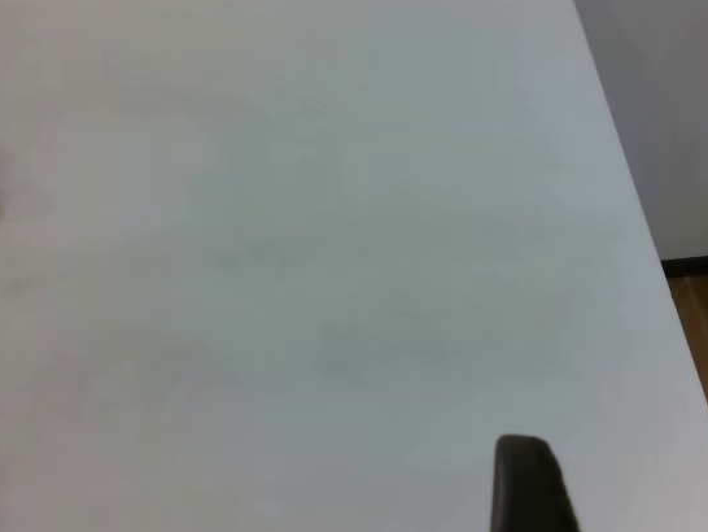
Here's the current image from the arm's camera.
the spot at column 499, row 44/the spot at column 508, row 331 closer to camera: the spot at column 508, row 331
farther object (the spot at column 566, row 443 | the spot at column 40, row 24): the spot at column 40, row 24
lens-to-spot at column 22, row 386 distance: 19 inches
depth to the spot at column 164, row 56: 25 inches
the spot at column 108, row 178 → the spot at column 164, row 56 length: 5 inches
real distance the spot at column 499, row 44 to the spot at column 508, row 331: 10 inches
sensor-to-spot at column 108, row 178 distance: 23 inches
